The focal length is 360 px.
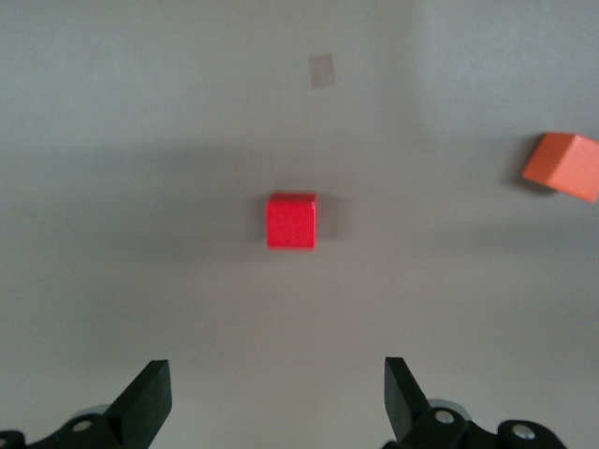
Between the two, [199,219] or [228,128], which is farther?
[199,219]

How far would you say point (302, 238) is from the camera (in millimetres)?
364

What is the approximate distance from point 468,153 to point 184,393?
46.8 centimetres

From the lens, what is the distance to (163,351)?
1.557 feet

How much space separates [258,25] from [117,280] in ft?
1.092

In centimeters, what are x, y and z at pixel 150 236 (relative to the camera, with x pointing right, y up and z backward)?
(-17.8, -0.9, -42.3)

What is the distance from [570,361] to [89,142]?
0.625 meters

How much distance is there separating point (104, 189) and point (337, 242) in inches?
10.64

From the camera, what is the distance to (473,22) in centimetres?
33.6

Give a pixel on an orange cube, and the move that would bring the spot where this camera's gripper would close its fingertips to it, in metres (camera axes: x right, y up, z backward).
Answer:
(562, 166), offset (0.249, 0.120, -0.166)

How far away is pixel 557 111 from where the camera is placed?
0.357m

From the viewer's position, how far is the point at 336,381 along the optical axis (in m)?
0.475

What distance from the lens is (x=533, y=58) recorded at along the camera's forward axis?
0.343 metres

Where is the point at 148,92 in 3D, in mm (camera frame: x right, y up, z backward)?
(-159, 140, -370)

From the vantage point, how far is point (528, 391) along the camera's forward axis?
0.466 meters

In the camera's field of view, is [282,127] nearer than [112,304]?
Yes

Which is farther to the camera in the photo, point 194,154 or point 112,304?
point 112,304

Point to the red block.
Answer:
(290, 221)

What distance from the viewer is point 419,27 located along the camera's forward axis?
0.339 m
